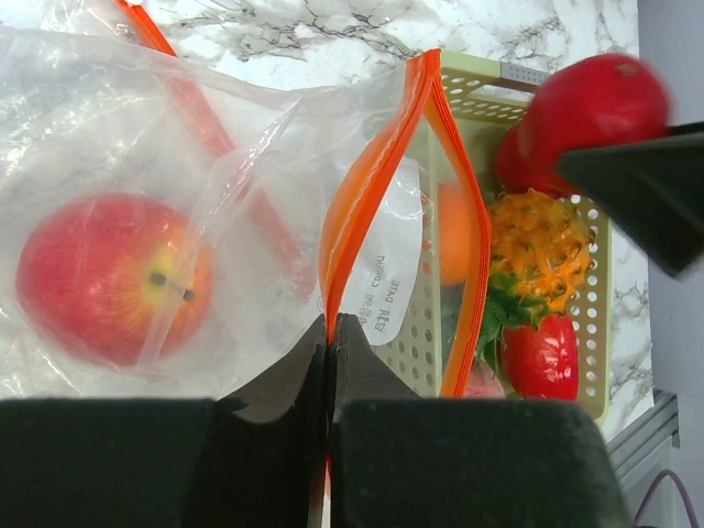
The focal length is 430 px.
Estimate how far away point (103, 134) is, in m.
0.236
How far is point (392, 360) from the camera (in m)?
0.308
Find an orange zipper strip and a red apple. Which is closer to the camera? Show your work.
Orange zipper strip: at (201, 116), depth ≈ 26.5 cm
Red apple: at (96, 272), depth ≈ 21.5 cm
Depths: 21.5 < 26.5
Closer to the camera: red apple
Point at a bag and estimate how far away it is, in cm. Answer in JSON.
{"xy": [191, 209], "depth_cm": 26.4}
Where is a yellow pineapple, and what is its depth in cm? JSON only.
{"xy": [541, 241], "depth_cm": 30.9}
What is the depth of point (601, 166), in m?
0.204
